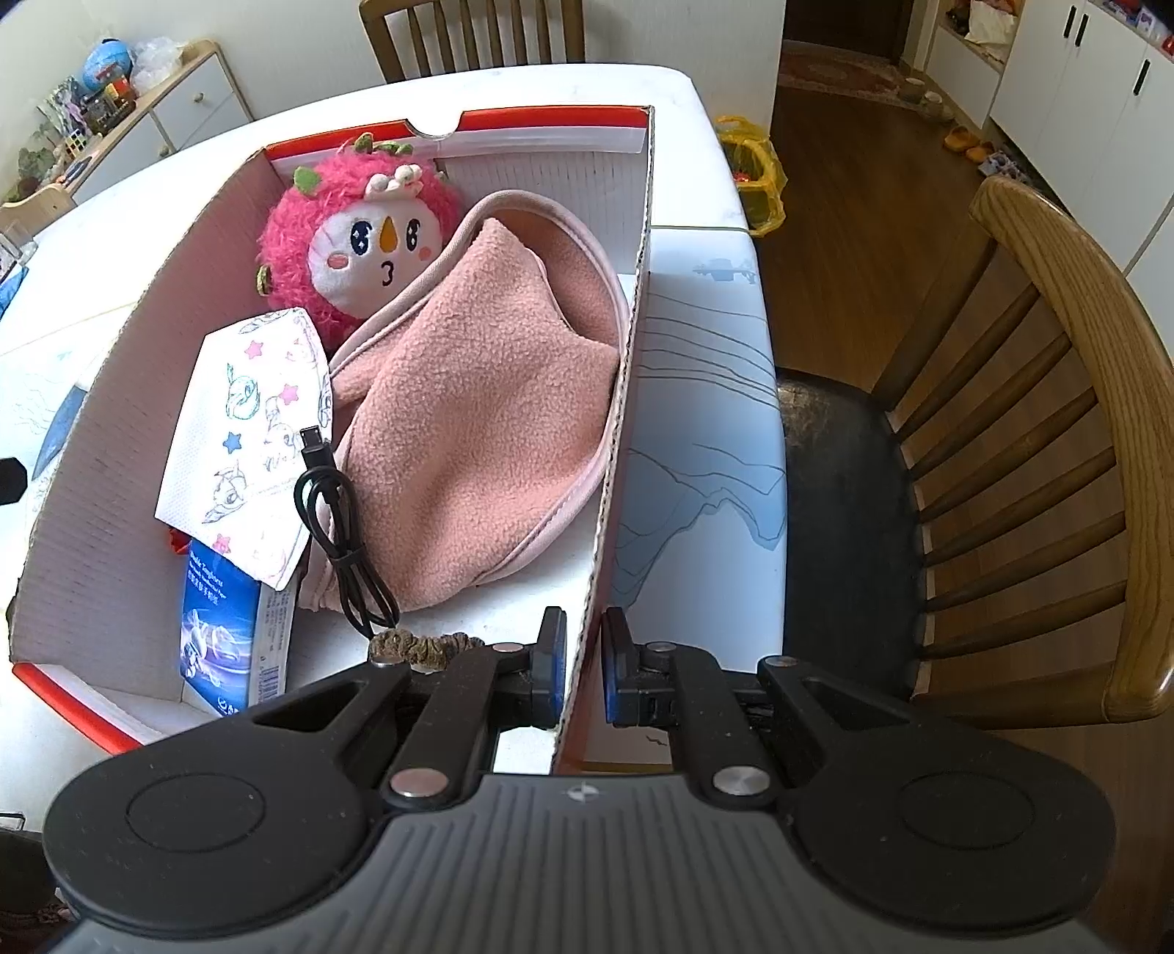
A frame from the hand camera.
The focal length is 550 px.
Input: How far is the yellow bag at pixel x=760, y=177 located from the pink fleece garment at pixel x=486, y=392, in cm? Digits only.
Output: 119.5
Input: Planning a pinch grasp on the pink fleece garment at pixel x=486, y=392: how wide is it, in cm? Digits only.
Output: 8.7
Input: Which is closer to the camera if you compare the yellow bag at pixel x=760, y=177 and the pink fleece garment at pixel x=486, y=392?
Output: pink fleece garment
